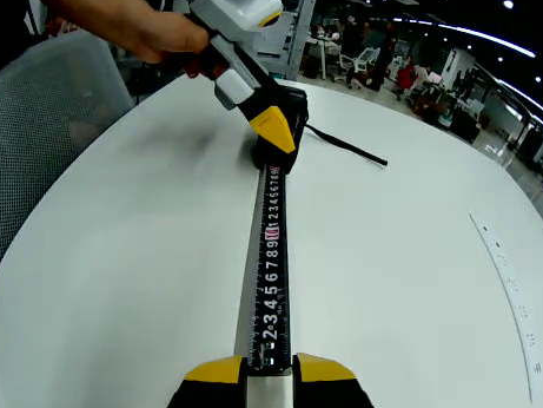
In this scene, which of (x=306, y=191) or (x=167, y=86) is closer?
(x=306, y=191)

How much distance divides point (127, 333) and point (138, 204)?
0.398 ft

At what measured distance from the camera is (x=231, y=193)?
0.24m

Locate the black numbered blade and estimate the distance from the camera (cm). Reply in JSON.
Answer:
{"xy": [271, 265], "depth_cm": 16.5}

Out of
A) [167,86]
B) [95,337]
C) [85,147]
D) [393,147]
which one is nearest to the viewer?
[95,337]

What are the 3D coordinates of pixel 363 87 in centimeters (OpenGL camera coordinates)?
(165.5, 218.6, -403.0)

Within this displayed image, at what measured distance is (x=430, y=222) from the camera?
266 millimetres

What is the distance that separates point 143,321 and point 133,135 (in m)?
0.27

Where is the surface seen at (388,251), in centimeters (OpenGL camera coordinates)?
(11.1, -4.3, -21.5)

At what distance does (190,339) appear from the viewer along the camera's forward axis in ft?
0.43

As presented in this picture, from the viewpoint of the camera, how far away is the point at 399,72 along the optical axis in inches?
159.39

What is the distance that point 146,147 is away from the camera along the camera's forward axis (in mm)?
282

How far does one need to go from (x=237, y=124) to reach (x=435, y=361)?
0.37 m

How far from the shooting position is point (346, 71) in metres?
3.84

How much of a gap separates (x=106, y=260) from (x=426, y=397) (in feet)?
0.88

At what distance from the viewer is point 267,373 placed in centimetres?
10.5

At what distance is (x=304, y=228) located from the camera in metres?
0.22

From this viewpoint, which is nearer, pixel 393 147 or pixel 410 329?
pixel 410 329
